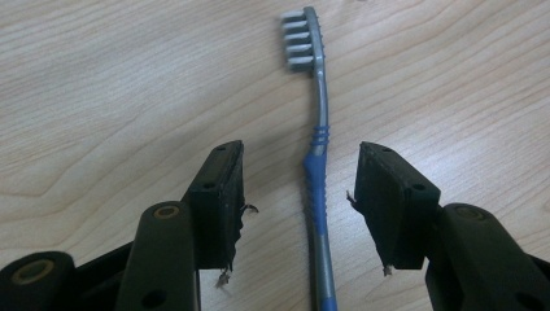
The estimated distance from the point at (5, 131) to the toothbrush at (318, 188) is 5.9 inches.
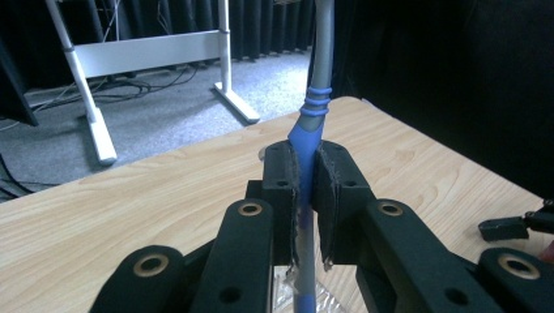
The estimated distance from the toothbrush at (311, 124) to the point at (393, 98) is 53.2 inches.
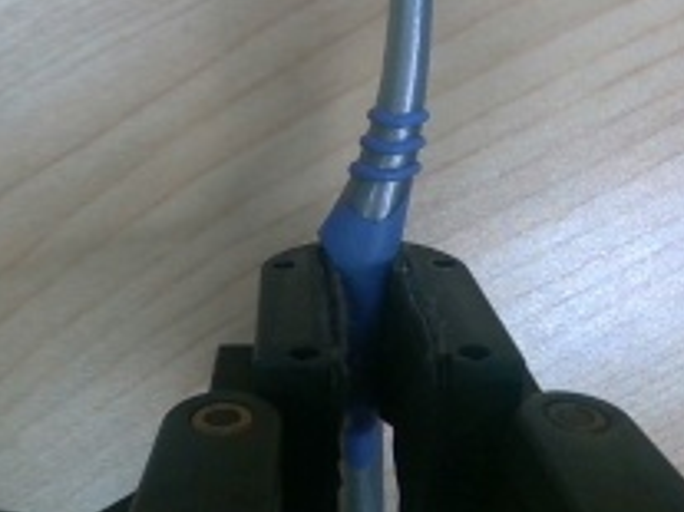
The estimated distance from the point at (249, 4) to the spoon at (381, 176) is 1.8 inches.
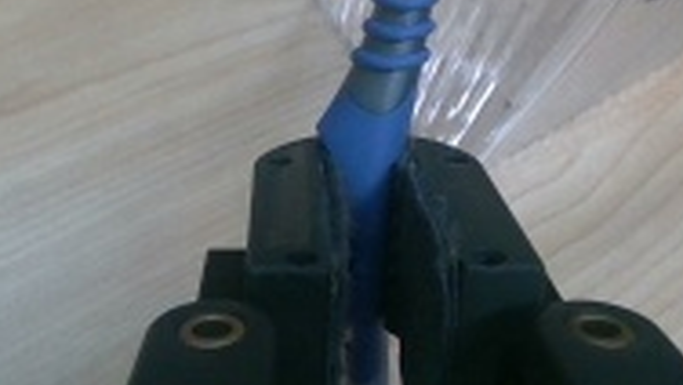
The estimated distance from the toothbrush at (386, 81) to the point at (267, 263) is 1.3 inches.
